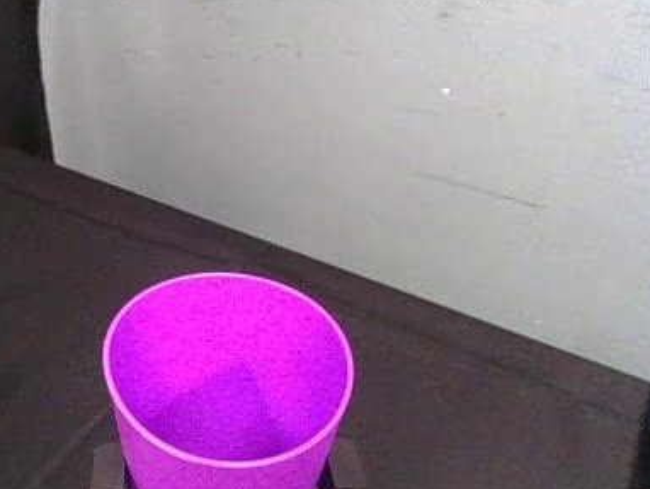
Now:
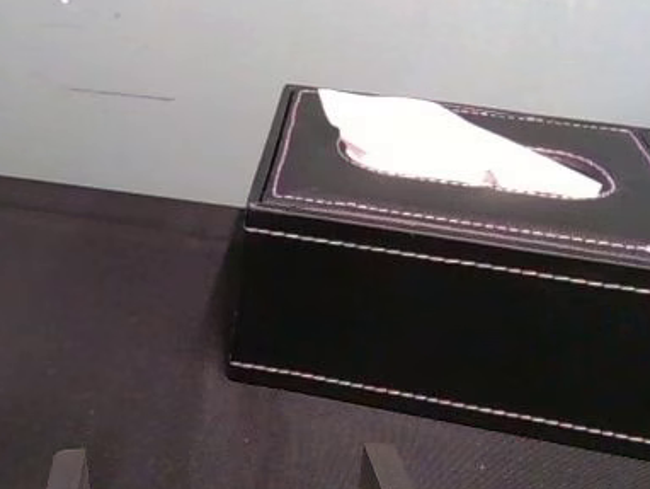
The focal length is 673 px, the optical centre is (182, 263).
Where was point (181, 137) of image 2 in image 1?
[537, 245]
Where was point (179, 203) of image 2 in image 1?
[577, 360]
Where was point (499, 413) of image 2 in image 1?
out of view
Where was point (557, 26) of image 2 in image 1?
out of view
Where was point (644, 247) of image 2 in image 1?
out of view
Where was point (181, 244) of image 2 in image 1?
[582, 414]
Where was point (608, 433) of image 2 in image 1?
out of view
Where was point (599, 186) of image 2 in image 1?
out of view
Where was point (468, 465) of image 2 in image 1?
out of view
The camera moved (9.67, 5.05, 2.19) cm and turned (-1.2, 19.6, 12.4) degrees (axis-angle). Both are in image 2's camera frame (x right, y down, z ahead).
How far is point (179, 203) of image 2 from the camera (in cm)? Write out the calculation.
Match in image 1: (577, 360)
Lens distortion: small
With the camera's turn undone = (577, 360) rotated by (1.2, -19.6, -12.4) degrees = (320, 281)
Parallax in x = 320 - 179 = 141 px
Pixels from centre = 320 - 182 = 138 px
Depth = (focal length · move right - pixels from centre · move ahead) / parallax = (673 · 9.67 - 138 · 2.19) / 141 = (6507.91 - 302.22) / 141 = 6205.69 / 141 = 44.0 cm
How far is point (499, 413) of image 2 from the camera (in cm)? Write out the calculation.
Match in image 1: out of view, so can't triangulate
Estimated depth ≈ 28.6 cm
